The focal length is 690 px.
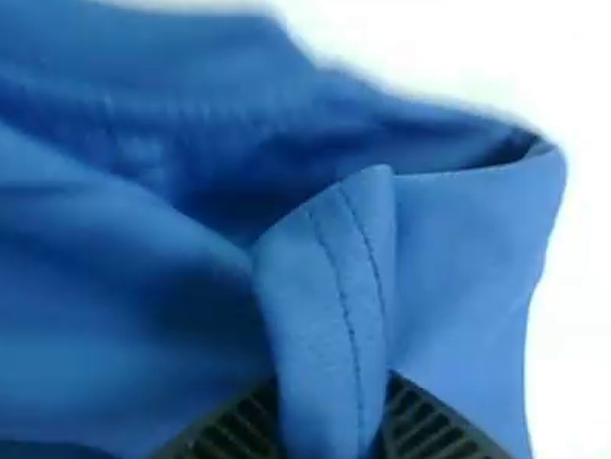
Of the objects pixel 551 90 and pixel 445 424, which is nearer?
pixel 445 424

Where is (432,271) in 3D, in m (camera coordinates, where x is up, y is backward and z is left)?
(-0.008, -0.139, -0.026)

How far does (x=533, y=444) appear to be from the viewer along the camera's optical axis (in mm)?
167

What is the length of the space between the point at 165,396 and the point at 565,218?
3.93 inches

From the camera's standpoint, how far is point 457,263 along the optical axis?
0.140 meters

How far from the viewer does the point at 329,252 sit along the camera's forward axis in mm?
115

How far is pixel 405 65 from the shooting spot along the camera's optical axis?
15.9 centimetres

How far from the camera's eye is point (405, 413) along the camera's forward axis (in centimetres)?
11.4

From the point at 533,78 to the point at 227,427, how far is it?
0.344 feet

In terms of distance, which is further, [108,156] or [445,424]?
[108,156]

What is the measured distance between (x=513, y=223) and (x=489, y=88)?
3.6cm

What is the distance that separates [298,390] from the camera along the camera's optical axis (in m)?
0.110

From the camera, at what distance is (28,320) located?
5.88 inches

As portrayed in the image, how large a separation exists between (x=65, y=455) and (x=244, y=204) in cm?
6.8

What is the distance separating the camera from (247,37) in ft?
0.490

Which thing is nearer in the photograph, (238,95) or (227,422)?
(227,422)

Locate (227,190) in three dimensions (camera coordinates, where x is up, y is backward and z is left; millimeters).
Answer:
(8, -153, 17)

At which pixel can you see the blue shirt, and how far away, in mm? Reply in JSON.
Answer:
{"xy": [54, 294], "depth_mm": 149}
